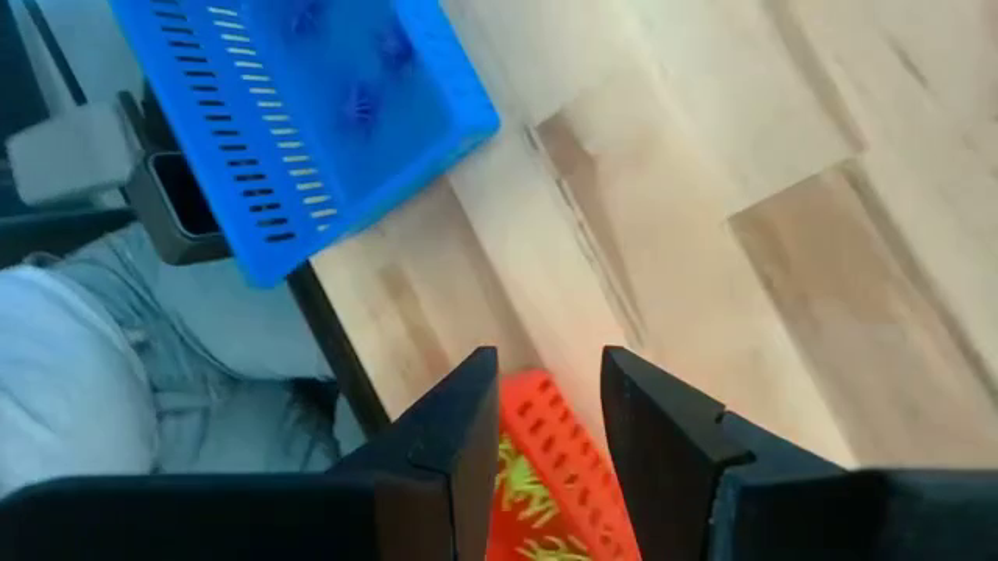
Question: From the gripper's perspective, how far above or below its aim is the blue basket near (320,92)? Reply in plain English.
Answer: The blue basket near (320,92) is 55 mm up.

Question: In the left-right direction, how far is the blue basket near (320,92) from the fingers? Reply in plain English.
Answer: 98 mm left, roughly.

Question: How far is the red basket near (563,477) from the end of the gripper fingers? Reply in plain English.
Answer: My estimate: 76 mm.

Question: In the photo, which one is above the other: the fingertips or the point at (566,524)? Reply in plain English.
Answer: In the photo, the fingertips are above the point at (566,524).

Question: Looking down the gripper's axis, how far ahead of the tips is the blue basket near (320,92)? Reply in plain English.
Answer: 153 mm from the fingertips.

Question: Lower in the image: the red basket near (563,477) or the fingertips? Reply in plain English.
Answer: In the image, the red basket near (563,477) appears lower than the fingertips.

